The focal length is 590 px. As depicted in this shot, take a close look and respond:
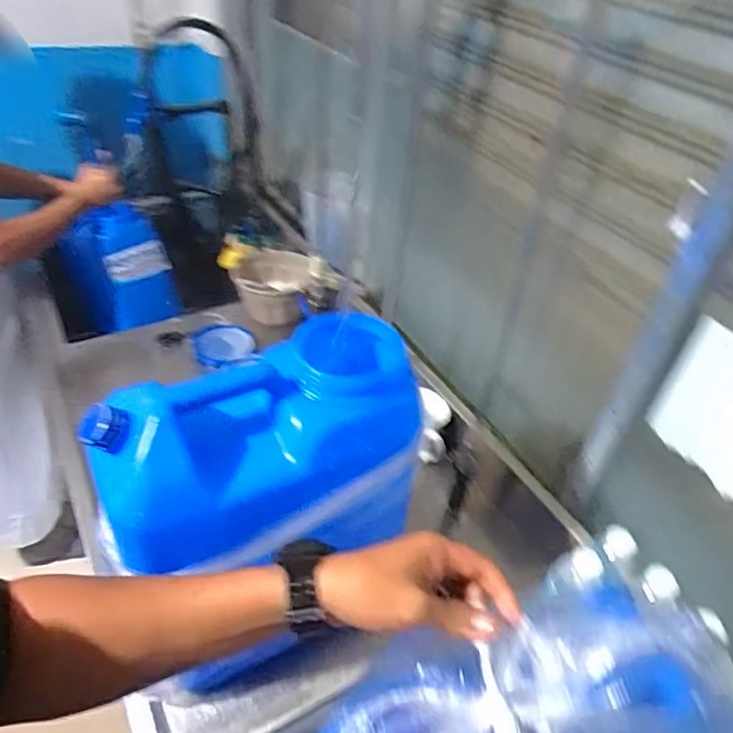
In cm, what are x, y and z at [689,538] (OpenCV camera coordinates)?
(40.1, 21.4, 72.8)

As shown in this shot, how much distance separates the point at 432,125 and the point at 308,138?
15.43 inches

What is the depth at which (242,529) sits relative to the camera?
55.1 cm

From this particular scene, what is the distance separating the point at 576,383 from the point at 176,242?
104.1 centimetres

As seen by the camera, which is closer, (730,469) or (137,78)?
(730,469)

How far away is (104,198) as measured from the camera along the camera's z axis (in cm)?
122.4

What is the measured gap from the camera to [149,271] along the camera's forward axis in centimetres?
128.9

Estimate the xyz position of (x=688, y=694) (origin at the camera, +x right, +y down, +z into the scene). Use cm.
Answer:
(20.6, 21.0, 37.6)

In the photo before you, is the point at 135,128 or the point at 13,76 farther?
the point at 135,128

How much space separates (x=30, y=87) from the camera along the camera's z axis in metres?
1.103

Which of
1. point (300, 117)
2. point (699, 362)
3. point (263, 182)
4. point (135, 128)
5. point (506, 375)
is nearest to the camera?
point (699, 362)

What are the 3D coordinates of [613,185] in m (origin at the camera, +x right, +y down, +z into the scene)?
(0.407, -0.300, 0.969)

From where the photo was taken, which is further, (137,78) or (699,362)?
(137,78)

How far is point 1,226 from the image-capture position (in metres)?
1.046

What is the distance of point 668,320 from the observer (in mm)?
664

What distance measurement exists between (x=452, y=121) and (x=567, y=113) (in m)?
0.250

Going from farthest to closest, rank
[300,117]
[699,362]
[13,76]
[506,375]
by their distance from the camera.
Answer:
[300,117], [13,76], [506,375], [699,362]

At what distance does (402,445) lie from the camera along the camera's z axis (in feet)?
1.994

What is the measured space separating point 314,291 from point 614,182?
0.583 metres

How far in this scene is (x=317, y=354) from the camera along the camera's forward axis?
2.055ft

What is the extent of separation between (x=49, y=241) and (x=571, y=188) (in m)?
1.008

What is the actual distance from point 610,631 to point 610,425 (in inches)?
15.78

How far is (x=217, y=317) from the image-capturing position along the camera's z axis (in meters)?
1.238
